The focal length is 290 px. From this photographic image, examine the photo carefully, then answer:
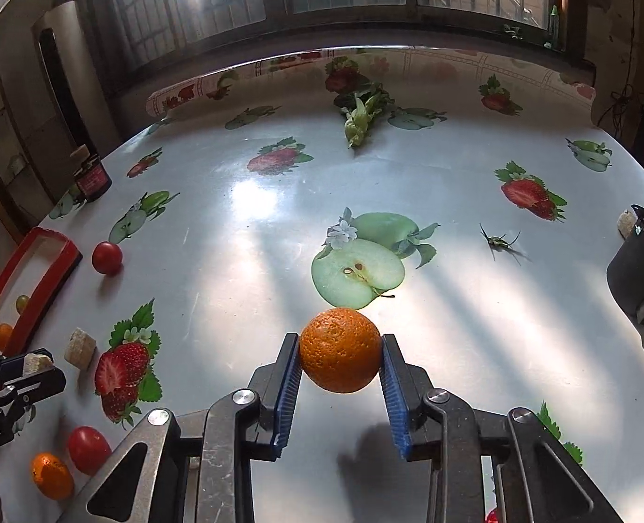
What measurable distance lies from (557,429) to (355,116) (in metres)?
0.344

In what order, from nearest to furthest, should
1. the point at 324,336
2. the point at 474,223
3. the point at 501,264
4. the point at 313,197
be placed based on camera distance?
1. the point at 324,336
2. the point at 501,264
3. the point at 474,223
4. the point at 313,197

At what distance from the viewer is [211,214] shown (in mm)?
256

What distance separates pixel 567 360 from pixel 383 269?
0.135m

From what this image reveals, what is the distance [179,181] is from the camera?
0.320m

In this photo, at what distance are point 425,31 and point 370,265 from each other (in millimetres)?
1149

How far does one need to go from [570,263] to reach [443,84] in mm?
372

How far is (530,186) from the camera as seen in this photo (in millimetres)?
224

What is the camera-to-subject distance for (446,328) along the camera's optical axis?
5.93 inches

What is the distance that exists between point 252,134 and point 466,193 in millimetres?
295

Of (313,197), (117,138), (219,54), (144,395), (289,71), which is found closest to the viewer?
(144,395)

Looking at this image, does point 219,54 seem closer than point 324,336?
No

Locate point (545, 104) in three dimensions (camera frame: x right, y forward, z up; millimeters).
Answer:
(379, 333, 276)

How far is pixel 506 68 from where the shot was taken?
32.6 centimetres

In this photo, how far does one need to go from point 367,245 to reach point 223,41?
1.599m

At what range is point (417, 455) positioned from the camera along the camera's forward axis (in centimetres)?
5.9

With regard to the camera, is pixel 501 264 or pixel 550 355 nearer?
pixel 550 355

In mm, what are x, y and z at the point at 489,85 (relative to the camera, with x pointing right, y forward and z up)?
(276, 361, 300)

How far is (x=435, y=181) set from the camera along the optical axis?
24.2 centimetres

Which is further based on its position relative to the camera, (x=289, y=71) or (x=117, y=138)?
(x=117, y=138)

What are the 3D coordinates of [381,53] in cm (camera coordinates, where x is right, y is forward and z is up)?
(8.7, 35.9, 32.4)

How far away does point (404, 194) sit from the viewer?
0.234 metres

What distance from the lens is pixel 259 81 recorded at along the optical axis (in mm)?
441
